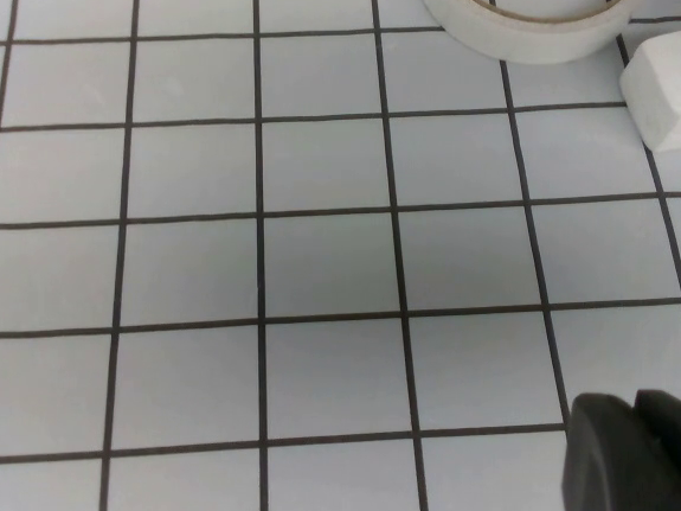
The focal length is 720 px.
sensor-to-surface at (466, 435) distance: 9.2 inches
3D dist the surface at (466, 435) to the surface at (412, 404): 0.8 inches
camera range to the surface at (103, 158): 10.9 inches
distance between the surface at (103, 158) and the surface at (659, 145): 8.2 inches
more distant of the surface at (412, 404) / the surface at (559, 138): the surface at (559, 138)
